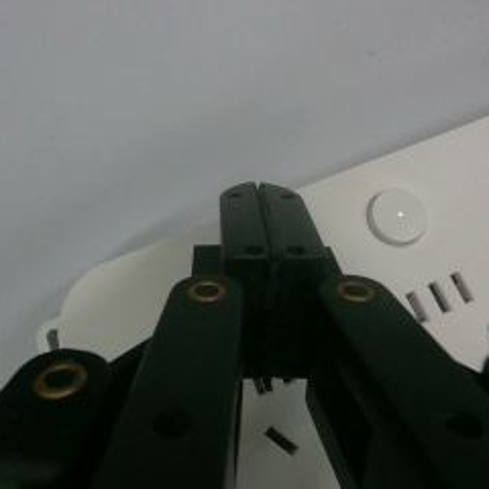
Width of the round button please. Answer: Approximately 0.6 in
